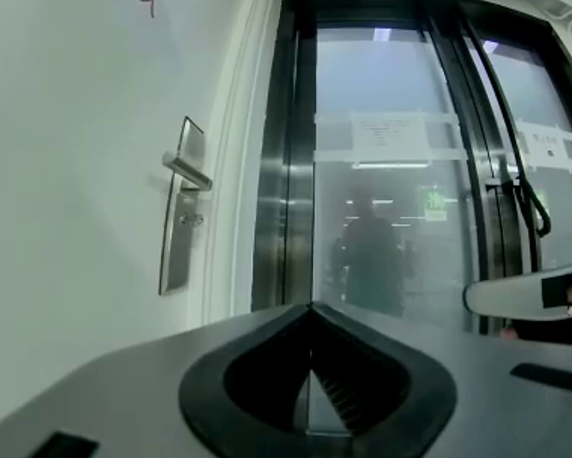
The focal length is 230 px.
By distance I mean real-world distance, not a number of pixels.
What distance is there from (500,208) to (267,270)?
3.071 ft

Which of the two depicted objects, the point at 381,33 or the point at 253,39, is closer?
the point at 253,39

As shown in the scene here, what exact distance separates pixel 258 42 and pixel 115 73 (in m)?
0.548

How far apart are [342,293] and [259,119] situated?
0.682 m

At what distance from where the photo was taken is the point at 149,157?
0.328 m

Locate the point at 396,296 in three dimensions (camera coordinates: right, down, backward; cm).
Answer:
(39.0, 25.0, -76.0)

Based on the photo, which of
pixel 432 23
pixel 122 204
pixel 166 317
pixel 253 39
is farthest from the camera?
pixel 432 23

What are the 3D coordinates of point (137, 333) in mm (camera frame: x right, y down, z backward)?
(-229, 167, -315)

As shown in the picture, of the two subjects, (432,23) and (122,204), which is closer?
(122,204)

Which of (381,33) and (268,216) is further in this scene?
(381,33)

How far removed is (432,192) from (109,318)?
979 mm

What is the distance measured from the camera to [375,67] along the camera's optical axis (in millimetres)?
868

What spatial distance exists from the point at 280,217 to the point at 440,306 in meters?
0.675

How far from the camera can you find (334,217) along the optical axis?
0.835m

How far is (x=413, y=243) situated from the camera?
2.508 ft

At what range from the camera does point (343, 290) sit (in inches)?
31.60

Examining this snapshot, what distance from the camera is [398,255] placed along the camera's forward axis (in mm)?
773

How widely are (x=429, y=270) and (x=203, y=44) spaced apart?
0.977 meters

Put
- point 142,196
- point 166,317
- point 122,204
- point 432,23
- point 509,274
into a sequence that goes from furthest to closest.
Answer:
point 432,23, point 509,274, point 166,317, point 142,196, point 122,204

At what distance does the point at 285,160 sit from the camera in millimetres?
868

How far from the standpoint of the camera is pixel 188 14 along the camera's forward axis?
1.069 ft

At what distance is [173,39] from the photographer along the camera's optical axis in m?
0.314

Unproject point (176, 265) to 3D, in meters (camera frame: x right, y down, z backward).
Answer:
(-0.200, 0.071, -0.406)
